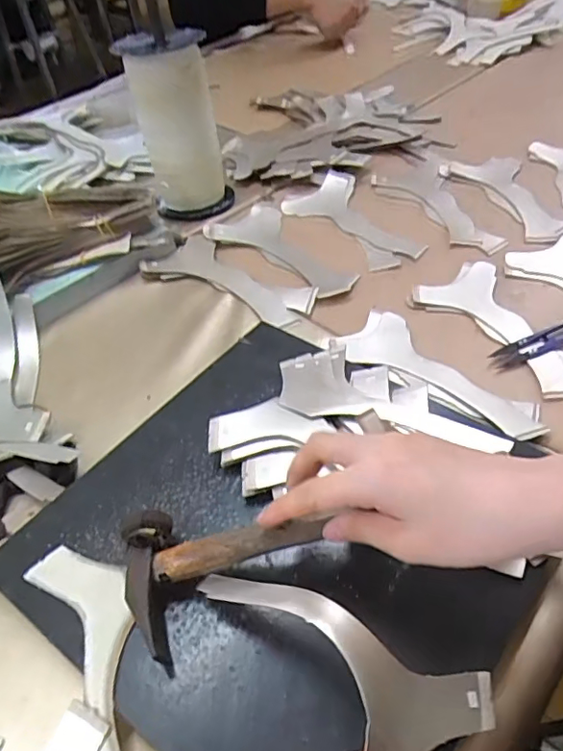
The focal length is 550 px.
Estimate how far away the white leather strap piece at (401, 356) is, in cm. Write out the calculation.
Endpoints: (344, 335), (547, 430)
Actual size ~ 19.6 cm
Size in pixels = sqrt((547 - 344)**2 + (430 - 335)**2) = 224 px
Depth = focal length * actual size / size in pixels = 550 * 19.6 / 224 = 48.1 cm
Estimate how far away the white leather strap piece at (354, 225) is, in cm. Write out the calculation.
Endpoints: (281, 204), (425, 250)
Actual size ~ 17.8 cm
Size in pixels = sqrt((425 - 281)**2 + (250 - 204)**2) = 151 px
Depth = focal length * actual size / size in pixels = 550 * 17.8 / 151 = 64.8 cm
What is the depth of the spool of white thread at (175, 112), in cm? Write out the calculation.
Endpoints: (168, 35), (195, 218)
Actual size ~ 20.9 cm
Size in pixels = sqrt((195 - 168)**2 + (218 - 35)**2) = 185 px
Depth = focal length * actual size / size in pixels = 550 * 20.9 / 185 = 62.1 cm
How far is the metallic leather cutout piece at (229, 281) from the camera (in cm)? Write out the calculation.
Endpoints: (142, 262), (296, 320)
Actual size ~ 17.4 cm
Size in pixels = sqrt((296 - 142)**2 + (320 - 262)**2) = 165 px
Depth = focal length * actual size / size in pixels = 550 * 17.4 / 165 = 58.0 cm
